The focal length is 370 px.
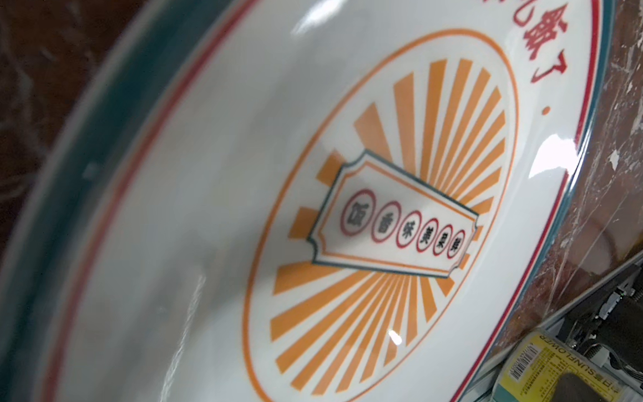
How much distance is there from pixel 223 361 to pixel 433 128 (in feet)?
0.289

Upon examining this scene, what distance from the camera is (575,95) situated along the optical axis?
15.5 centimetres

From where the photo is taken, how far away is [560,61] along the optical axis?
0.136 meters

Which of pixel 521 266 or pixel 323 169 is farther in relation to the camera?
pixel 521 266

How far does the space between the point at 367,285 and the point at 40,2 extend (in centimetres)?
10.7

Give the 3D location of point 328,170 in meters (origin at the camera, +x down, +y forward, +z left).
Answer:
(-0.008, 0.100, -0.002)

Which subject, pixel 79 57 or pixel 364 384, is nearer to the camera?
pixel 79 57

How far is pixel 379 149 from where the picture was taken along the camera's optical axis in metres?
0.106

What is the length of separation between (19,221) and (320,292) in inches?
2.91

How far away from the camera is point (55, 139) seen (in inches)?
3.11

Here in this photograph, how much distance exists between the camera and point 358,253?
0.121 meters

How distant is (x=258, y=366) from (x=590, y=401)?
8.7 cm

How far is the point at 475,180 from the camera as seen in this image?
5.60 inches

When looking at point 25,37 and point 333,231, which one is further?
point 333,231

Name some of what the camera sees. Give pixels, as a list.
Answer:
- round white sunburst plate (195, 110)

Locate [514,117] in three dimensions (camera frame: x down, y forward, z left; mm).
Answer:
(-31, 138, -77)

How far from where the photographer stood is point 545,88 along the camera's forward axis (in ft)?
0.459

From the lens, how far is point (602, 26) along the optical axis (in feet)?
0.473
